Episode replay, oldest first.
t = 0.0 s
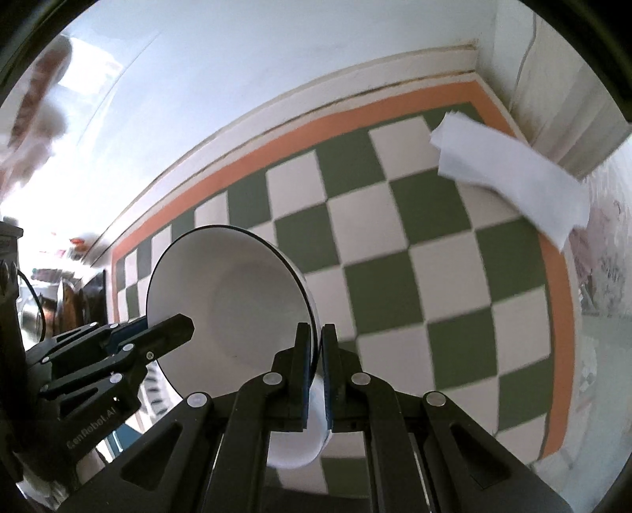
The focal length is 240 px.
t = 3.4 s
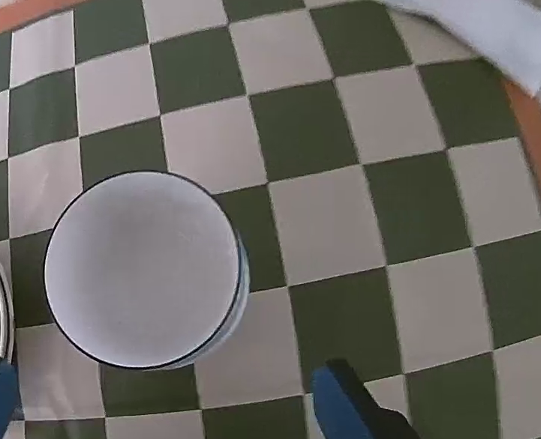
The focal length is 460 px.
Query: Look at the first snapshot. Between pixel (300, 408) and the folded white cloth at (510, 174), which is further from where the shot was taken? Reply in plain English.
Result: I think the folded white cloth at (510, 174).
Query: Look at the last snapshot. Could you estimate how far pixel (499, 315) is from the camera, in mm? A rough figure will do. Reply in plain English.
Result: Looks like 340 millimetres.
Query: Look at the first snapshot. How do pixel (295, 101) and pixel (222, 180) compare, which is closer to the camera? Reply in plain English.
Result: Pixel (295, 101), I think.
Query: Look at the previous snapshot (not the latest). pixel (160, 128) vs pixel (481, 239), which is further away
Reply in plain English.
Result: It would be pixel (160, 128).
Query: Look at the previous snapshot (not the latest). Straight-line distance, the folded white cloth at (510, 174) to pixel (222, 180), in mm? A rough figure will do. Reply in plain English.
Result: About 431 millimetres, straight-line.
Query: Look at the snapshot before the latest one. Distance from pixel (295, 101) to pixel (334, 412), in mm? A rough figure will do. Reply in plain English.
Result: roughly 382 millimetres
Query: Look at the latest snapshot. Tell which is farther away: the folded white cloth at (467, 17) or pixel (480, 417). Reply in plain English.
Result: The folded white cloth at (467, 17).
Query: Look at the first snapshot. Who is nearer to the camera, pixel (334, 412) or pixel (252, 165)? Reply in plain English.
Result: It looks like pixel (334, 412) is nearer.
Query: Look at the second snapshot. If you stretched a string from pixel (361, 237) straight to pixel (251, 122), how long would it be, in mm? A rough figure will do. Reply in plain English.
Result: Just about 135 millimetres.
